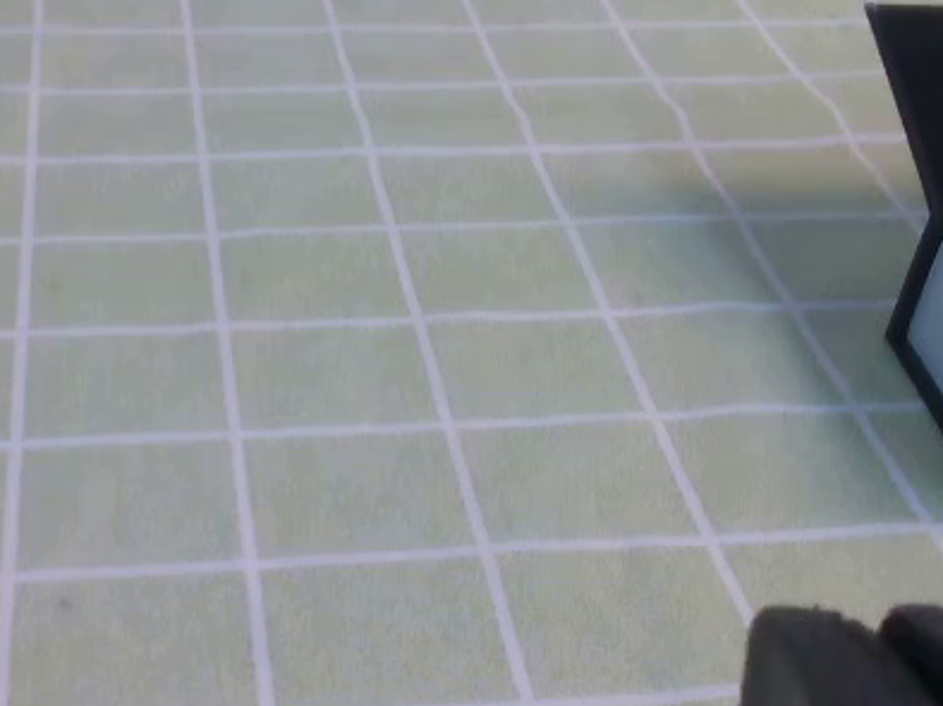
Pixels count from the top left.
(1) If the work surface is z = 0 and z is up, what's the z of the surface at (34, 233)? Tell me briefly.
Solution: Its height is 0.0cm.
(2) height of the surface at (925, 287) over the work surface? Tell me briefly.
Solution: Its height is 2.1cm.
